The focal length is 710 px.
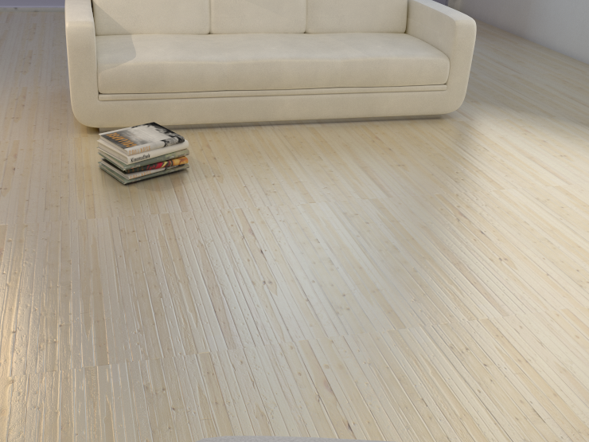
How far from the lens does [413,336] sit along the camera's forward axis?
2168mm

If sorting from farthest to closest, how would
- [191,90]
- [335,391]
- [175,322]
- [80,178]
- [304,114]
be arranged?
1. [304,114]
2. [191,90]
3. [80,178]
4. [175,322]
5. [335,391]

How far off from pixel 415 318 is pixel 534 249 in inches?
28.7

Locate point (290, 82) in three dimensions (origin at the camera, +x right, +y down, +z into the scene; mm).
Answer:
(-23, -722, 3659)

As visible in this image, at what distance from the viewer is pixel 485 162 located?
350cm

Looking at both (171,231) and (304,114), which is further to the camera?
(304,114)

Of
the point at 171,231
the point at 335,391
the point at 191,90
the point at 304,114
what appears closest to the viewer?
the point at 335,391

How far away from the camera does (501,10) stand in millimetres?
6507

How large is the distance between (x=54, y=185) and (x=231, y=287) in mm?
1066

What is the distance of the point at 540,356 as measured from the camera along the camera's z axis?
83.5 inches

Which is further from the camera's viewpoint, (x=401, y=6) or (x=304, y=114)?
(x=401, y=6)

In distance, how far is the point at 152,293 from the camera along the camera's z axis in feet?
7.45

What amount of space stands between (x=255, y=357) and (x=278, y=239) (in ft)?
2.33

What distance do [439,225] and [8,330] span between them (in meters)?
1.65

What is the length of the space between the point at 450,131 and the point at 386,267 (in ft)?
5.20

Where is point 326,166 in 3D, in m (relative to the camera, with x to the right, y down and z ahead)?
(0.15, -0.25, 3.32)

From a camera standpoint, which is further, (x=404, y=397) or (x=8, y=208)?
(x=8, y=208)

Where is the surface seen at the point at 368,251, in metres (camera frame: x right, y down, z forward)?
(0.27, 0.11, 2.62)

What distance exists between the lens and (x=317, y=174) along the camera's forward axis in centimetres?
323

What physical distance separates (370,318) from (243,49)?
6.40ft

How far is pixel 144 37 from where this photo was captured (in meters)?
3.79

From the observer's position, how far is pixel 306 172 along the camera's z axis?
324cm

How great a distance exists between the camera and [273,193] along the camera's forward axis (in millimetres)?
3010
